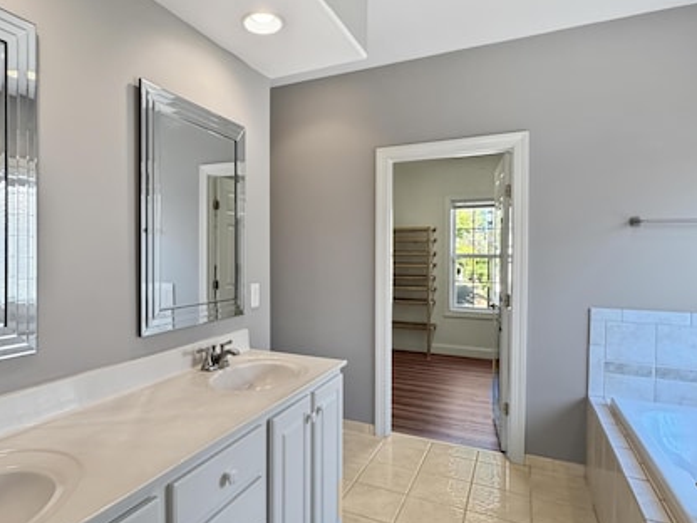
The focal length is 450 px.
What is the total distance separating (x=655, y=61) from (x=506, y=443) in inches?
92.8

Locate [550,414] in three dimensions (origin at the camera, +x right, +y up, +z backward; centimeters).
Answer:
(120, -95, -288)

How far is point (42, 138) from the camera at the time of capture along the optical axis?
1.24 metres

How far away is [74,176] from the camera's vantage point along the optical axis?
1.34m

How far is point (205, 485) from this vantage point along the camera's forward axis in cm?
107

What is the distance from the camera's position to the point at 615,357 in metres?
2.78

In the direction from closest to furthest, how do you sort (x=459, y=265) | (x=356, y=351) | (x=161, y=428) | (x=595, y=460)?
1. (x=161, y=428)
2. (x=595, y=460)
3. (x=356, y=351)
4. (x=459, y=265)

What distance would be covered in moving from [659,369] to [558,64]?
72.1 inches

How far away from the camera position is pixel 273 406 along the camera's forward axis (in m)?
1.40

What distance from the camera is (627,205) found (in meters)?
2.78

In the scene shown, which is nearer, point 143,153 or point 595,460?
point 143,153

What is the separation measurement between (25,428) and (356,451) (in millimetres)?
2218

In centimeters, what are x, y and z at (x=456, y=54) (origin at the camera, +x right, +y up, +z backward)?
(66, 131, -310)

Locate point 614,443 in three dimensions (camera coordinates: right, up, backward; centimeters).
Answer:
(119, -84, -219)

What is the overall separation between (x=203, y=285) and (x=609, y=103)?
8.15 feet

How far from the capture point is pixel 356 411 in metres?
3.27

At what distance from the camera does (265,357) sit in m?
2.04

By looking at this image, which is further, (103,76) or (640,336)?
(640,336)

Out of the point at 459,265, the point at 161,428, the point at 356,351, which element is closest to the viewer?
the point at 161,428

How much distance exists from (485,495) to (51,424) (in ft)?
7.46

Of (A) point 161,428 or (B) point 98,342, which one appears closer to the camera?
(A) point 161,428

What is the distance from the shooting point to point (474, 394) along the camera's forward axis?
440cm

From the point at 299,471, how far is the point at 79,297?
3.19ft
